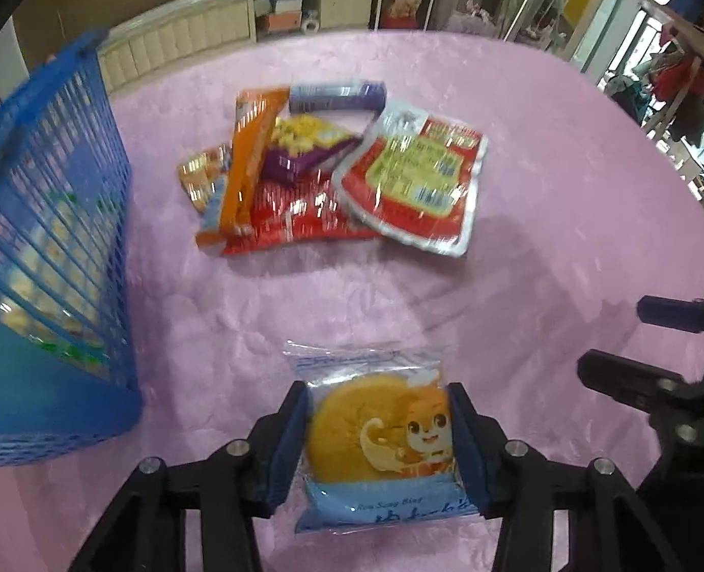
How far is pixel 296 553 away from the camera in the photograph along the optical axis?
91 millimetres

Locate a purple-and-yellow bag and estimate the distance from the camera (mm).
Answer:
(304, 148), 185 mm

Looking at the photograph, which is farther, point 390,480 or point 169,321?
point 169,321

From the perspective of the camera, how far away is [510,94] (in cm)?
26.8

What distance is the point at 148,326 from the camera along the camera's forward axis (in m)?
0.140

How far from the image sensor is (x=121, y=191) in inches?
6.50

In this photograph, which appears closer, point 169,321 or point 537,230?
point 169,321

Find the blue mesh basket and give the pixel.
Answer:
(39,269)

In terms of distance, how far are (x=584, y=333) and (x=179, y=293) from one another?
23.1 centimetres

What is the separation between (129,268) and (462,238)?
197 mm

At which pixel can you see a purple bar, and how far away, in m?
[337,94], 0.215 m

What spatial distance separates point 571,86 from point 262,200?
499mm

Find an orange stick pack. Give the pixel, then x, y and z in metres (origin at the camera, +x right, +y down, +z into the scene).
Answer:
(249, 158), at (-0.060, -0.074, 0.163)

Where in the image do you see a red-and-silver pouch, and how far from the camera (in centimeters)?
[416,179], 18.6 centimeters

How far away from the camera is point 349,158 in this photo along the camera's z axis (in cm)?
18.9

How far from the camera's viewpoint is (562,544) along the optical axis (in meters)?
0.089

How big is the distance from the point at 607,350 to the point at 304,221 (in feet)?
0.656

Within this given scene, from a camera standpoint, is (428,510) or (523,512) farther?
(428,510)

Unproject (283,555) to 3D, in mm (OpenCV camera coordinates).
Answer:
(-31, 109, 90)

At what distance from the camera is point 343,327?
5.77 inches

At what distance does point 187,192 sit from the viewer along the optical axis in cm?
18.0

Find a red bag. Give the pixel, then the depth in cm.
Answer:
(294, 215), 17.0 cm

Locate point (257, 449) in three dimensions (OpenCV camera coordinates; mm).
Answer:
(-26, 44, 74)
